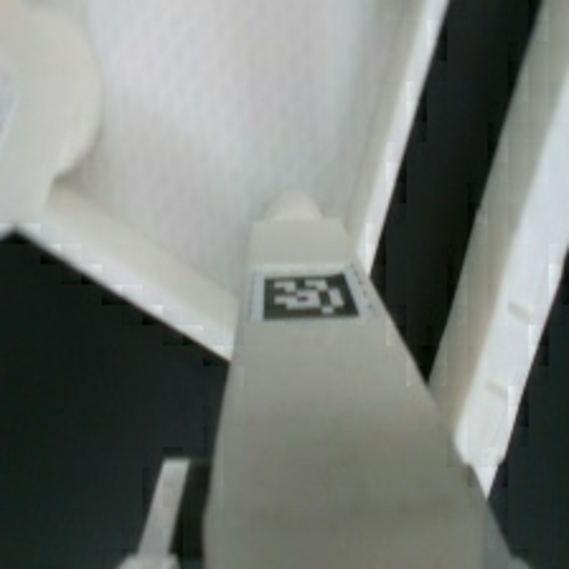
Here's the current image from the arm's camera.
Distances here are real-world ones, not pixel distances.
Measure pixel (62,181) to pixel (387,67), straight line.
138 mm
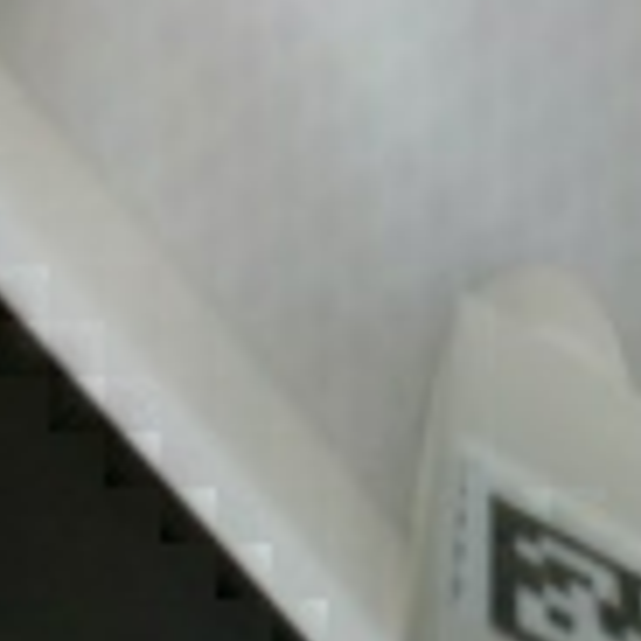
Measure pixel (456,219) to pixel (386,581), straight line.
33 mm
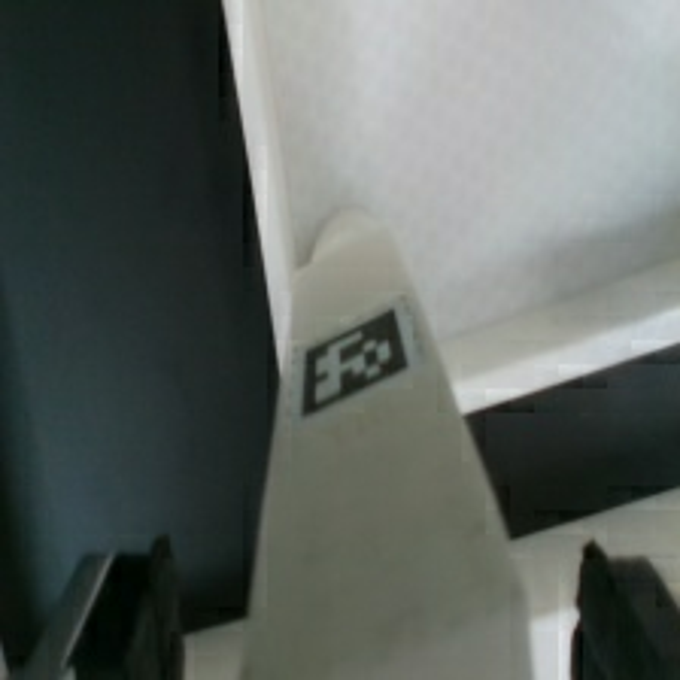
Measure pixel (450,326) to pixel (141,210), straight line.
116 mm
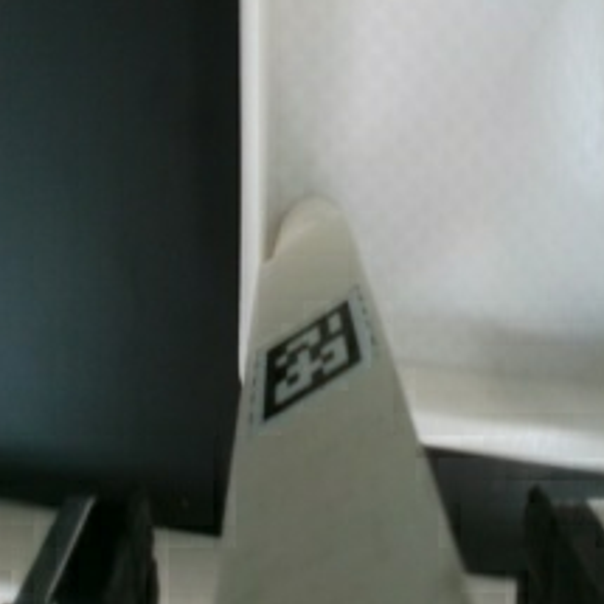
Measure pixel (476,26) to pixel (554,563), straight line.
116 mm
